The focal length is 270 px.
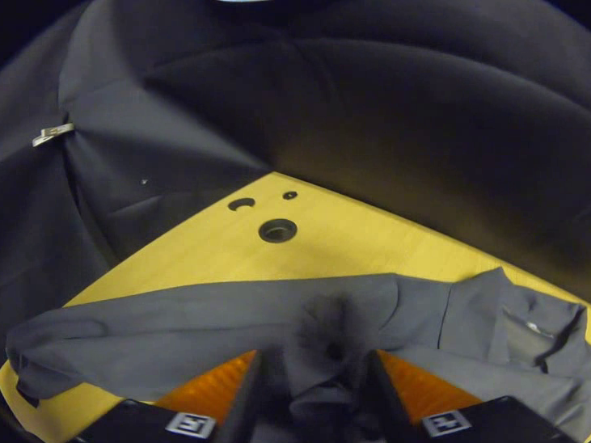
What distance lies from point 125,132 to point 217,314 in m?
0.46

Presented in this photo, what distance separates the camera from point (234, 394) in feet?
0.29

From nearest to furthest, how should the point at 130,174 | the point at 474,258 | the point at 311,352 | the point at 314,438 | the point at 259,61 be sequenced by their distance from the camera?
1. the point at 314,438
2. the point at 311,352
3. the point at 259,61
4. the point at 474,258
5. the point at 130,174

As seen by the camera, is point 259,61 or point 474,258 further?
point 474,258

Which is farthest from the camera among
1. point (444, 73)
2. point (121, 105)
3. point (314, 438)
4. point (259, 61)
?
point (121, 105)

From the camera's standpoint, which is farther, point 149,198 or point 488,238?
point 149,198

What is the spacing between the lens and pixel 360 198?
392 mm

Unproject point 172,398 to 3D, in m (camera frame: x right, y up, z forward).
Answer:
(-0.056, -0.083, 0.077)

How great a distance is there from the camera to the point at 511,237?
233mm

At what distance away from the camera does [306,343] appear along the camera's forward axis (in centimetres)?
21.7

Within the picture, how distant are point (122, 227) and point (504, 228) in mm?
801

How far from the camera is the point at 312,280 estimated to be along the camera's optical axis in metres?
0.28

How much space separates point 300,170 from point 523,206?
0.32 m

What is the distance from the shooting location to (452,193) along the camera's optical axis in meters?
0.26

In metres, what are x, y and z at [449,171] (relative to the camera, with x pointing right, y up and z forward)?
(0.160, 0.064, 0.236)

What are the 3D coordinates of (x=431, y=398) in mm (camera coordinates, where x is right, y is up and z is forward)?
(55, -82, 72)

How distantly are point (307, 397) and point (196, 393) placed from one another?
12.5 cm

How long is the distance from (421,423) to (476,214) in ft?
0.90

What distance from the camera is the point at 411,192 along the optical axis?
0.30 metres

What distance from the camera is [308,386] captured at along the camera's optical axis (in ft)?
0.57

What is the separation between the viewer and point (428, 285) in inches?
10.29

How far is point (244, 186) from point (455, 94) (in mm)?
424

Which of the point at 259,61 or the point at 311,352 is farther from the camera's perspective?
the point at 259,61
